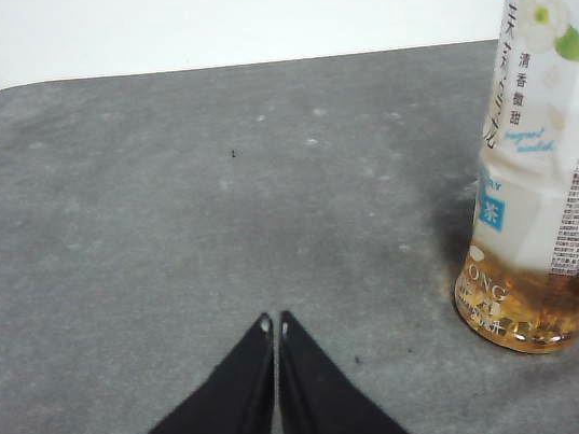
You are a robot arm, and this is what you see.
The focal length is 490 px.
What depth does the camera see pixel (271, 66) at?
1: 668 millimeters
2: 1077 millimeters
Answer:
1
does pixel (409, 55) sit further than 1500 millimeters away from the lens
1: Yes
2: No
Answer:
2
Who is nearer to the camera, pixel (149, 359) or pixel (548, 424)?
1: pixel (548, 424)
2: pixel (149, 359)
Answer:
1
